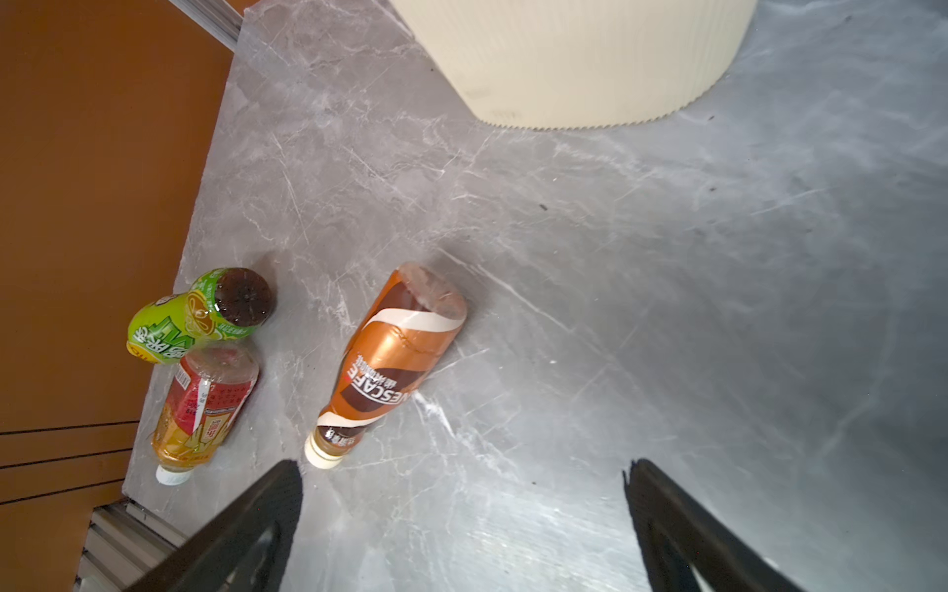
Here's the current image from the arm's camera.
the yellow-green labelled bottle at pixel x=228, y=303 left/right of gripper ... left
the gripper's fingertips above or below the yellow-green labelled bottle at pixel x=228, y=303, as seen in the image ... below
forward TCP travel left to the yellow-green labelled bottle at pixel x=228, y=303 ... 0.209 m
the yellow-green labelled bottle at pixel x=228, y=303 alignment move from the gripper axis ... 0.213 m left / 0.063 m down
